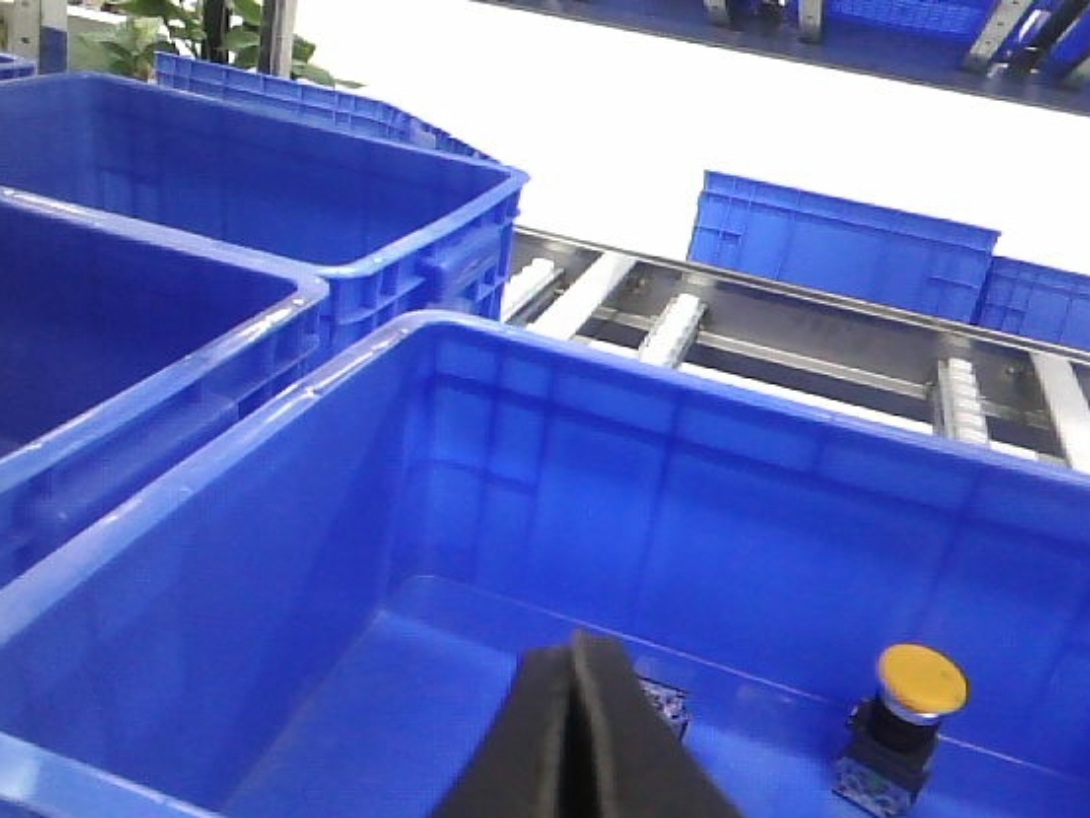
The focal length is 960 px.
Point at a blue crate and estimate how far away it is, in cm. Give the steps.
Position in the image: (878, 255)
Edge pixels: (697, 217), (984, 277)
Span in pixels = √((984 - 697)² + (277 - 217)²) = 293 px
True span ≈ 34.4 cm
Depth = focal length · true span / span in pixels = 960 · 34.4 / 293 = 112.7 cm
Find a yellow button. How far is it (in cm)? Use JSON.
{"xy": [921, 679], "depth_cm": 40.4}
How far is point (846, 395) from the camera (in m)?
1.039
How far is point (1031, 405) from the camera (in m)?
0.941
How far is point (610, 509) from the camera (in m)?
0.479
